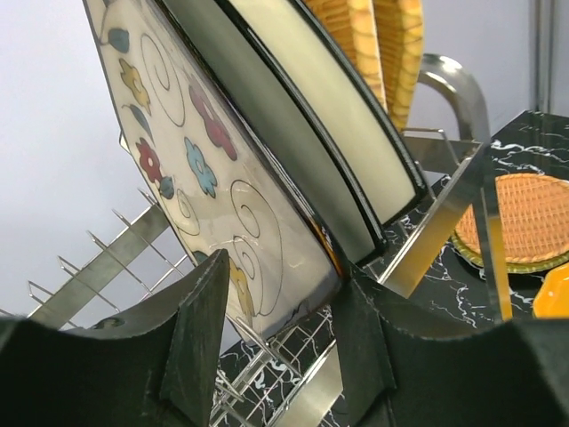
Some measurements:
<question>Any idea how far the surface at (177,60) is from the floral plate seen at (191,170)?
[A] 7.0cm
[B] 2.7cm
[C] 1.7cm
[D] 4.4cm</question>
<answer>[A]</answer>
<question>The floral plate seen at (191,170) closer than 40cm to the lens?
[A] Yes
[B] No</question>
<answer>[A]</answer>
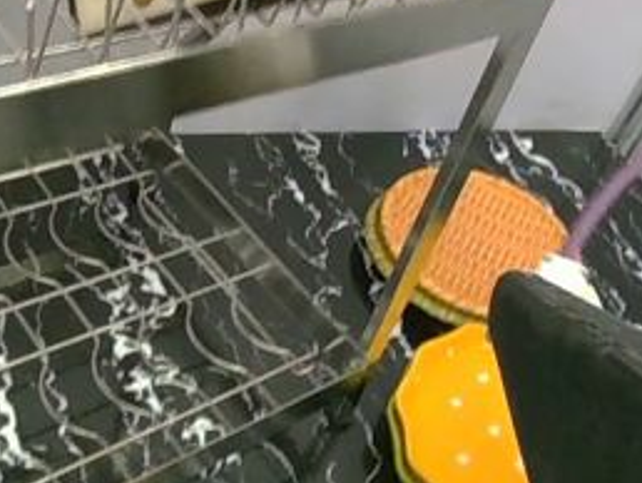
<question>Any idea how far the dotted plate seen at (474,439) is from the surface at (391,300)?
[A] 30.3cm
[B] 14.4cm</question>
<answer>[B]</answer>
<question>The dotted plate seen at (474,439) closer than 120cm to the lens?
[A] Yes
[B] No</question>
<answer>[A]</answer>
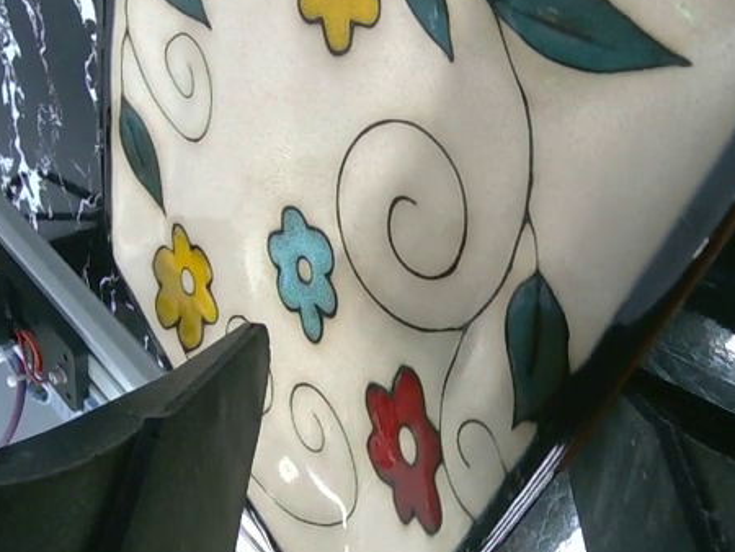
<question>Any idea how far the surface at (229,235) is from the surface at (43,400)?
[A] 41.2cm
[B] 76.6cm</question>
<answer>[A]</answer>
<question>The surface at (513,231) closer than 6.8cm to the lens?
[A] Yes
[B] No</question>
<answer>[B]</answer>
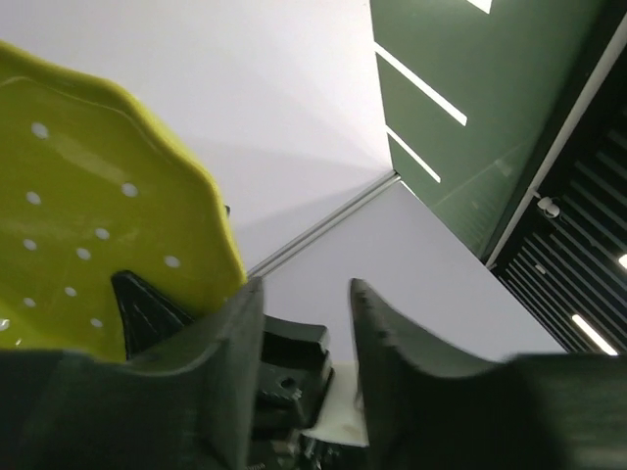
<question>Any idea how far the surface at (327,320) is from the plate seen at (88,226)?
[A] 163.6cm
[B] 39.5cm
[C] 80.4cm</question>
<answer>[C]</answer>
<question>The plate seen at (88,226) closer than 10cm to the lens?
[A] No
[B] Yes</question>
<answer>[A]</answer>
